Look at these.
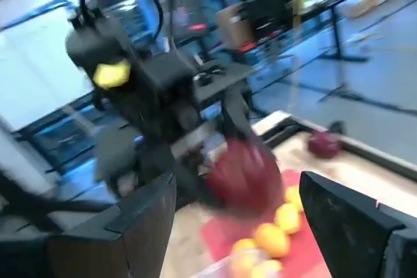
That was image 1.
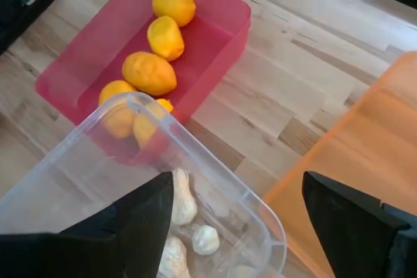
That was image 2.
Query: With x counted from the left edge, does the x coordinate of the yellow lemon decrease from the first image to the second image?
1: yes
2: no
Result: 1
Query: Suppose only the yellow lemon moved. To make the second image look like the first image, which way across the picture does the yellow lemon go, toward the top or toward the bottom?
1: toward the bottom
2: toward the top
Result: 1
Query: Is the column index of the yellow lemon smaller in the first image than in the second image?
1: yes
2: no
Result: 2
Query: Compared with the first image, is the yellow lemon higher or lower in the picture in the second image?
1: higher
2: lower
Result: 1
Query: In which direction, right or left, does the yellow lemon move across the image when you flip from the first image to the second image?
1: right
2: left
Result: 2
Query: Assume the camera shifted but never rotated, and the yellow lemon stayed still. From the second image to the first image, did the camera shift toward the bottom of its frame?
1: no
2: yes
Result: 1
